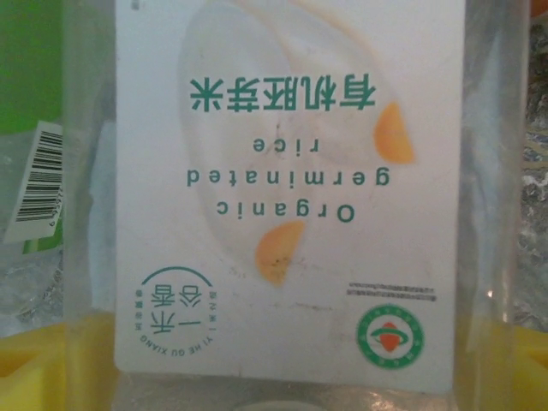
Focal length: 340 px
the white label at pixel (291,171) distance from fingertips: 0.05 metres.
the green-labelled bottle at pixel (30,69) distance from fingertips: 0.09 metres.
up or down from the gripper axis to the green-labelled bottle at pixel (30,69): Up.
